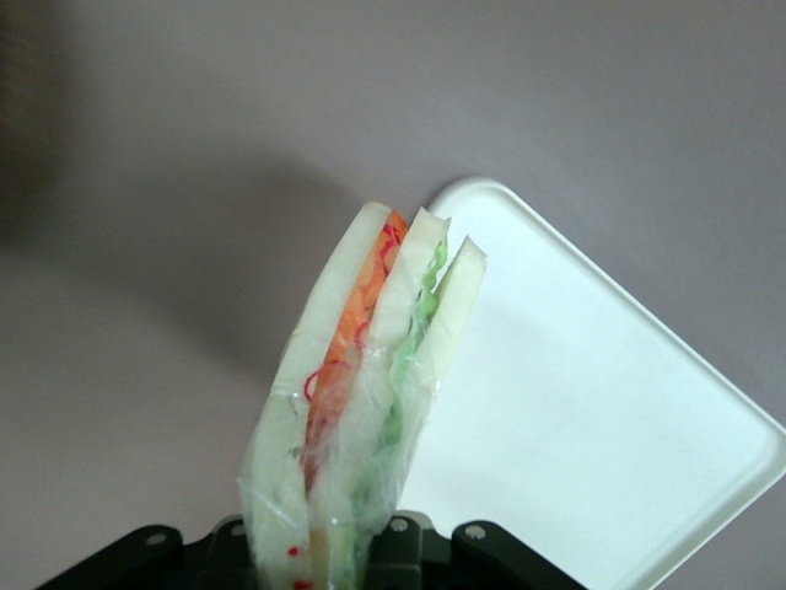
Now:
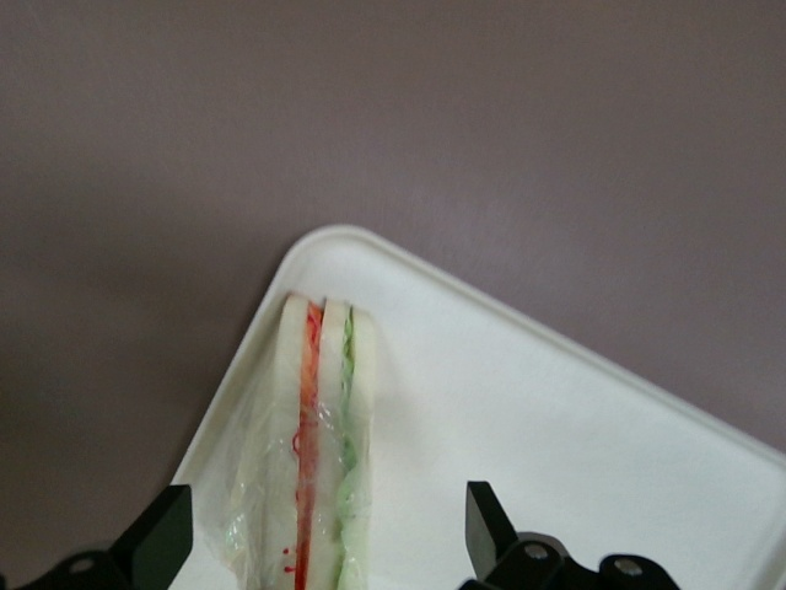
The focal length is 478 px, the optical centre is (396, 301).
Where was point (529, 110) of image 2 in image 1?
[654, 119]
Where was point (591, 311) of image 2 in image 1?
[656, 289]
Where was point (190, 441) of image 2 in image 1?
hidden
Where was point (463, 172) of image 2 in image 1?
[588, 162]
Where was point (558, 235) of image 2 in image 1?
[647, 225]
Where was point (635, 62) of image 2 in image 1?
[753, 92]
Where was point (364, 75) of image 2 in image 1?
[531, 69]
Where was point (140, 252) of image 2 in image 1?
[332, 181]
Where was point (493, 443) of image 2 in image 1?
[555, 372]
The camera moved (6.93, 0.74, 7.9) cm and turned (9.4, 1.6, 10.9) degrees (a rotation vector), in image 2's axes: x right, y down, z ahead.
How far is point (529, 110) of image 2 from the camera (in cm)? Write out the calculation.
In image 1: (654, 119)
Lens distortion: small
With the camera's turn undone = (654, 119) rotated by (-9.4, -1.6, -10.9) degrees = (595, 165)
Shift in x = 595 - 529 = 66 px
Pixels from centre = 595 - 396 = 199 px
Depth = (focal length × move right - pixels from centre × move ahead) / shift = (478 × 6.93 - 199 × 7.9) / 66 = (3312.54 - 1572.1) / 66 = 1740.44 / 66 = 26.4 cm
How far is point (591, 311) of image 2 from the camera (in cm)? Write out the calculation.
In image 1: (656, 289)
Lens distortion: small
With the camera's turn undone = (656, 289) rotated by (-9.4, -1.6, -10.9) degrees = (640, 320)
Shift in x = 640 - 591 = 49 px
Pixels from centre = 640 - 396 = 244 px
Depth = (focal length × move right - pixels from centre × move ahead) / shift = (478 × 6.93 - 244 × 7.9) / 49 = (3312.54 - 1927.6) / 49 = 1384.94 / 49 = 28.3 cm
